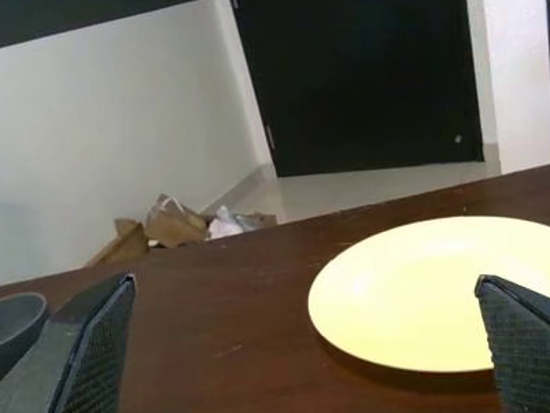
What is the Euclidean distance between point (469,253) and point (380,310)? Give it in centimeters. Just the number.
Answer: 9.6
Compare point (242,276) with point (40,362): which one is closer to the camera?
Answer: point (40,362)
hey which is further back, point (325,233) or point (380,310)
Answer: point (325,233)
